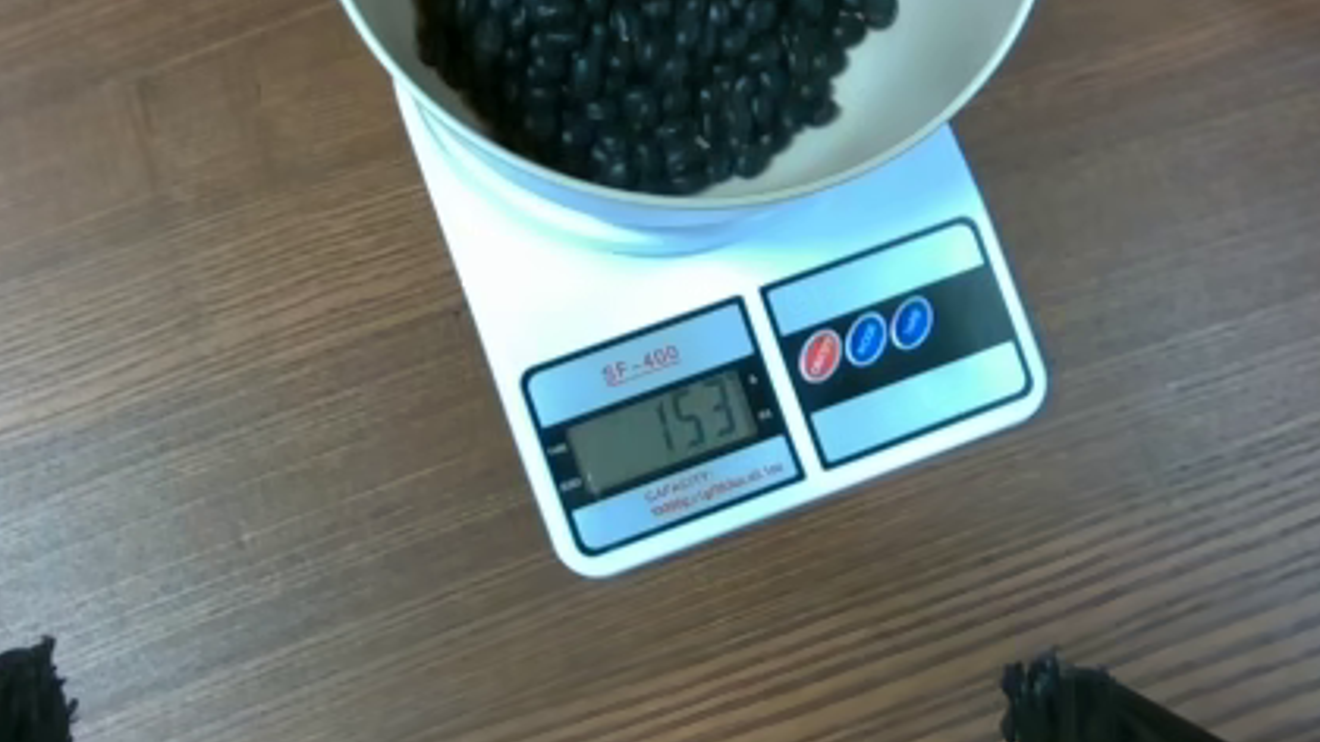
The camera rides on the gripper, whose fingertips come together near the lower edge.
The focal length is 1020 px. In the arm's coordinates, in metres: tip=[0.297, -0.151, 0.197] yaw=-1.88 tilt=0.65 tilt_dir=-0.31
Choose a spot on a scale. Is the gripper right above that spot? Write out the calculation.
Scale: pixel (746, 363)
Where the gripper would land: (556, 606)
Error right in the image ≈ 0.052 m
Error up in the image ≈ 0.069 m
Image right, in the arm's axes = (cos(yaw), sin(yaw)) = (cos(-1.88), sin(-1.88)) = (-0.304, -0.953)
Image up, in the arm's axes = (-sin(yaw), cos(yaw)) = (0.953, -0.304)
Move = error right · image right + error up · image up = 0.052 · (-0.304, -0.953) + 0.069 · (0.953, -0.304) = (0.050, -0.071) m
Goal = tip + move = (0.297, -0.151) + (0.050, -0.071) = (0.347, -0.222) m
Length of the move = √(0.050² + (-0.071)²) = 0.087 m
Lined up (within 0.02 m)? 0.087 ≥ 0.02, so no
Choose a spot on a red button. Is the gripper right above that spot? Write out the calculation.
Red button: pixel (825, 347)
Where the gripper would land: (556, 606)
Error right in the image ≈ 0.076 m
Error up in the image ≈ 0.074 m
Image right, in the arm's axes = (cos(yaw), sin(yaw)) = (cos(-1.88), sin(-1.88)) = (-0.304, -0.953)
Image up, in the arm's axes = (-sin(yaw), cos(yaw)) = (0.953, -0.304)
Move = error right · image right + error up · image up = 0.076 · (-0.304, -0.953) + 0.074 · (0.953, -0.304) = (0.047, -0.095) m
Goal = tip + move = (0.297, -0.151) + (0.047, -0.095) = (0.344, -0.246) m
Length of the move = √(0.047² + (-0.095)²) = 0.106 m
Lined up (within 0.02 m)? 0.106 ≥ 0.02, so no
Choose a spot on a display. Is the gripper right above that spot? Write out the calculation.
Display: pixel (630, 444)
Where the gripper would land: (556, 606)
Error right in the image ≈ 0.020 m
Error up in the image ≈ 0.045 m
Image right, in the arm's axes = (cos(yaw), sin(yaw)) = (cos(-1.88), sin(-1.88)) = (-0.304, -0.953)
Image up, in the arm's axes = (-sin(yaw), cos(yaw)) = (0.953, -0.304)
Move = error right · image right + error up · image up = 0.020 · (-0.304, -0.953) + 0.045 · (0.953, -0.304) = (0.037, -0.033) m
Goal = tip + move = (0.297, -0.151) + (0.037, -0.033) = (0.334, -0.184) m
Length of the move = √(0.037² + (-0.033)²) = 0.050 m
Lined up (within 0.02 m)? 0.050 ≥ 0.02, so no
